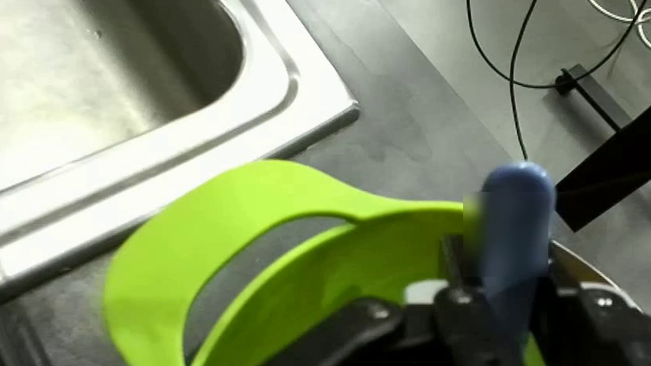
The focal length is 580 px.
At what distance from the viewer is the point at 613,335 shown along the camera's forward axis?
10.0 centimetres

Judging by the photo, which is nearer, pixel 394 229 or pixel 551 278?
pixel 551 278

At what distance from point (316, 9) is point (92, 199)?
17.4 centimetres

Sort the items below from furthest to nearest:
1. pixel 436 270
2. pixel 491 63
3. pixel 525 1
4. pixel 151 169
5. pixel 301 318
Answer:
pixel 525 1
pixel 491 63
pixel 151 169
pixel 436 270
pixel 301 318

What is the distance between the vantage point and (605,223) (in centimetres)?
146.3

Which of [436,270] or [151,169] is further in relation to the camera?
[151,169]

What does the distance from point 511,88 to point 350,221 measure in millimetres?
1524

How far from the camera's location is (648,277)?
140.5 cm

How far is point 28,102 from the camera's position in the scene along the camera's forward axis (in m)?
0.44

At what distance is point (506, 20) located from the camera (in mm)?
1736

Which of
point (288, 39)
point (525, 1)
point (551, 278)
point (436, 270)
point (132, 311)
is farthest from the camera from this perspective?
point (525, 1)

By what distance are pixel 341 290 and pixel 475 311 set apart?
10.7cm

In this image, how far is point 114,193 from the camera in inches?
10.87

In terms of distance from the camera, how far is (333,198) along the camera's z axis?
203mm

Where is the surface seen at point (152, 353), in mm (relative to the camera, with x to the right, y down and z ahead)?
(-49, 50, 172)

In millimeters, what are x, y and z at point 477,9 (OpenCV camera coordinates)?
(461, -525, 1737)

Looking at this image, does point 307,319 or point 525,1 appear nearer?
point 307,319

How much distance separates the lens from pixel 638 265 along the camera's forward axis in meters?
1.42

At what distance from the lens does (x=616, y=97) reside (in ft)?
5.53

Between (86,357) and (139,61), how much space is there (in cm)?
26.1

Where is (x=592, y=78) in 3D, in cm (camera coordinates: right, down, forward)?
(76.2, -30.1, 159.6)

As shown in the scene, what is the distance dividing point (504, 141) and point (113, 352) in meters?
1.40
